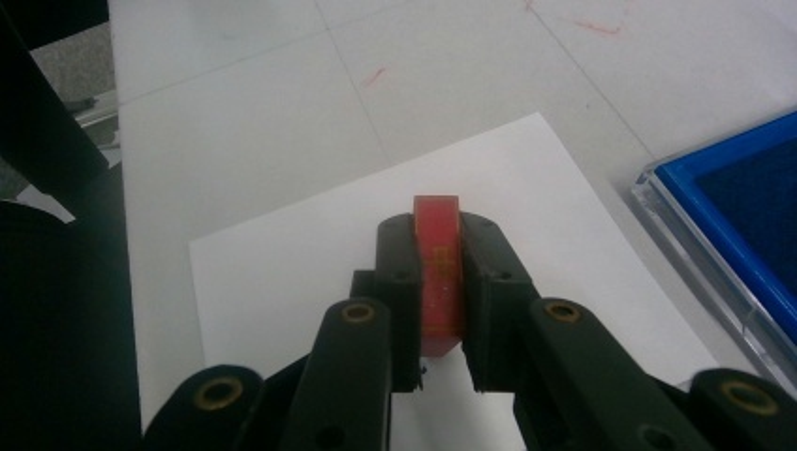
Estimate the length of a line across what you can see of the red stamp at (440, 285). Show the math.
True span: about 3.9 cm
Endpoints: (435, 197), (445, 354)
Span in pixels = sqrt((445 - 435)^2 + (354 - 197)^2) = 157 px
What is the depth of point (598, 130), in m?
0.16
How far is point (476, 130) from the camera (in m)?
0.17
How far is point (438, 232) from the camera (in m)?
0.10
